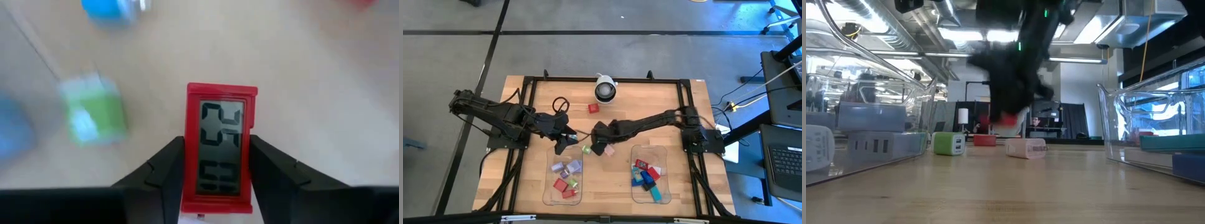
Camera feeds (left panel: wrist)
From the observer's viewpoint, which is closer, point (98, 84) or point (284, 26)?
point (98, 84)

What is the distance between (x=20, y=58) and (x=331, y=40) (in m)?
0.259

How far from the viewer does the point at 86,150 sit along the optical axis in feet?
0.529

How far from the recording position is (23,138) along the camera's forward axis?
16.3 centimetres

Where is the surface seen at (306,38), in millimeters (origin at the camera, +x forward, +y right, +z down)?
(161, 86, -58)

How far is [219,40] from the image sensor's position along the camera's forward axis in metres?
0.164

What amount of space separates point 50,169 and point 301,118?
0.667 feet

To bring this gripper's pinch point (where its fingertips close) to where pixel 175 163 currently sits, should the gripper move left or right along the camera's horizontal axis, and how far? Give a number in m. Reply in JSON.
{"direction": "left", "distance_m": 0.019}

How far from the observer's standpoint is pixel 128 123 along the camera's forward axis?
16.2 centimetres

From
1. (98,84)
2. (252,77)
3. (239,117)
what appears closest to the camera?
(239,117)

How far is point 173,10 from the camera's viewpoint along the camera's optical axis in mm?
169

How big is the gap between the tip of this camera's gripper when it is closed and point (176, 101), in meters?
0.065

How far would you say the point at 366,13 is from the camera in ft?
0.526

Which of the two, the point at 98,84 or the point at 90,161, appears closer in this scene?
the point at 98,84

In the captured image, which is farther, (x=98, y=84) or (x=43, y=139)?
(x=43, y=139)

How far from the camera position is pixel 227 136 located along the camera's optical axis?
98mm

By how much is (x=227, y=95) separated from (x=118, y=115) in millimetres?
96

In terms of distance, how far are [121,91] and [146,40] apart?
48 mm

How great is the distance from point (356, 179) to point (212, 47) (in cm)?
14.9

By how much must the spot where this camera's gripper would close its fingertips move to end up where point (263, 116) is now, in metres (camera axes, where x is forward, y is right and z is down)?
(0.048, 0.040, -0.014)

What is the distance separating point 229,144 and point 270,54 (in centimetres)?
9.7

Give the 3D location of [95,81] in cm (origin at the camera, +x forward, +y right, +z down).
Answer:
(13.9, -7.1, -2.1)

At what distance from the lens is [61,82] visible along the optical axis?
0.168 m

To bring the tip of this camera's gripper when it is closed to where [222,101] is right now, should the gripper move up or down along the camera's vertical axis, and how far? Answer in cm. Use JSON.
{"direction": "up", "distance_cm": 2.3}

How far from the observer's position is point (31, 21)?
0.573 feet

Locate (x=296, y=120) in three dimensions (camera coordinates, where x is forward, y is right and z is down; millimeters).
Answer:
(156, 75, 7)

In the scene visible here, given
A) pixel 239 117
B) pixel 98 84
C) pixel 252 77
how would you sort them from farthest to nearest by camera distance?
pixel 252 77 → pixel 98 84 → pixel 239 117
